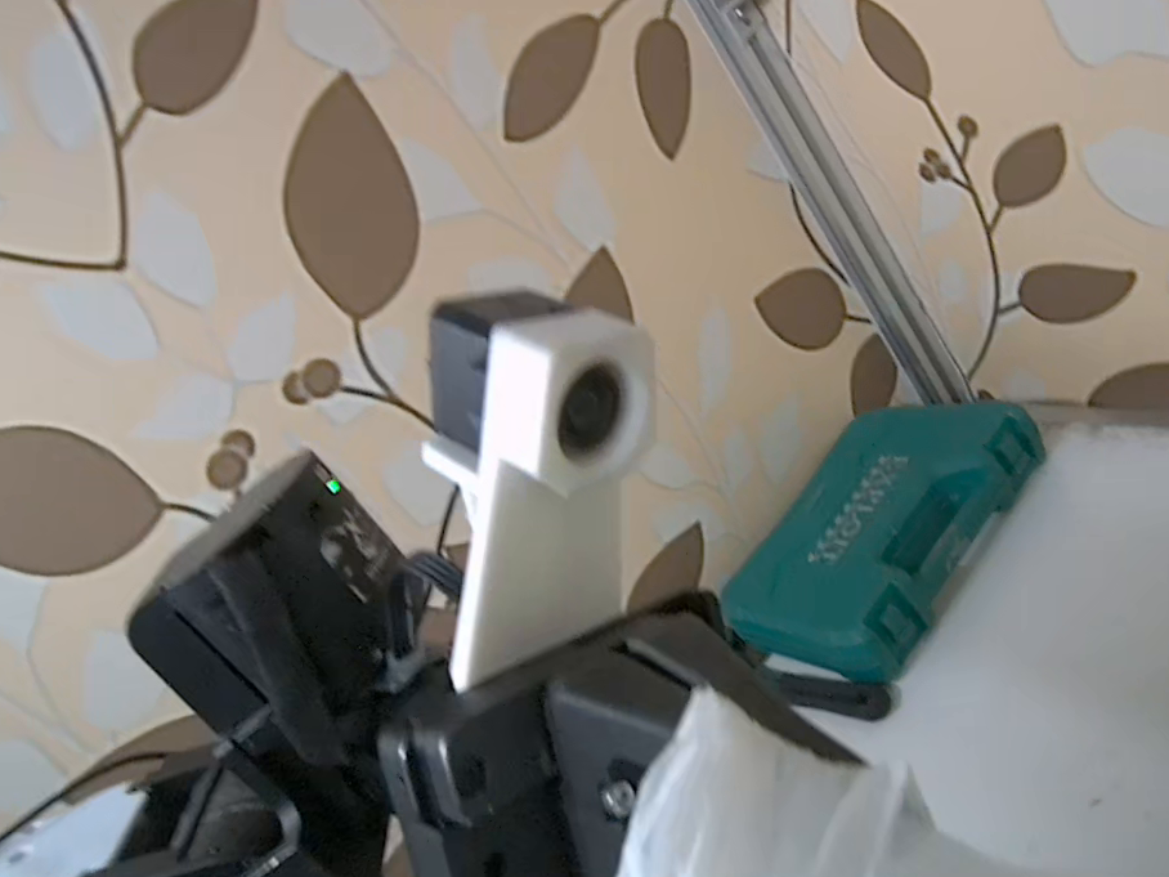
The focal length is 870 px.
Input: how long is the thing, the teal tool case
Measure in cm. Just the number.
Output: 24.4
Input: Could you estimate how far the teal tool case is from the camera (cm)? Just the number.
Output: 66.7
